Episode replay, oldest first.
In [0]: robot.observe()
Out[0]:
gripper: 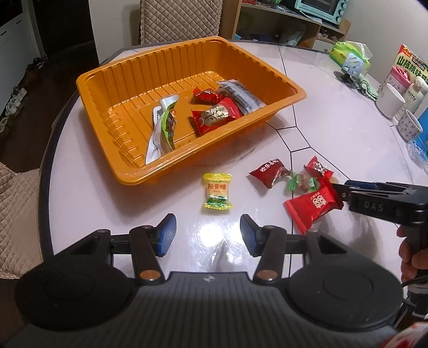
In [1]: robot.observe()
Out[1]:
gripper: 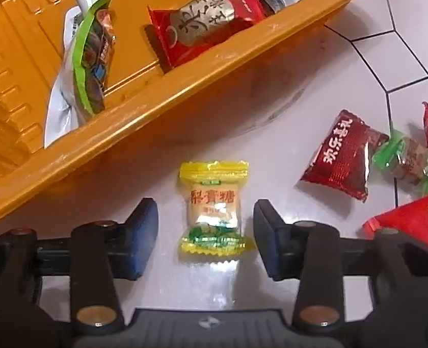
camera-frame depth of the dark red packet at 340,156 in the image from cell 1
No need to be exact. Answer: 18 cm
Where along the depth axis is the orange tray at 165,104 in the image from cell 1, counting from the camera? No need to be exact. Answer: 13 cm
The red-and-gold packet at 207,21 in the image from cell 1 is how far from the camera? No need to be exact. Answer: 19 cm
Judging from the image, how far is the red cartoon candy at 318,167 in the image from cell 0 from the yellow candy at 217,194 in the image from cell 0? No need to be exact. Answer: 15 cm
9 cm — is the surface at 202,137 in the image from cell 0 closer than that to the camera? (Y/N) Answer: N
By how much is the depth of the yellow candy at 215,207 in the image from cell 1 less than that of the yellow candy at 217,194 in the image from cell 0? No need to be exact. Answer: 5 cm
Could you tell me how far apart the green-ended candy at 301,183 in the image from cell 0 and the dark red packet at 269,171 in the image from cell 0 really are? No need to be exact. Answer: 5 cm
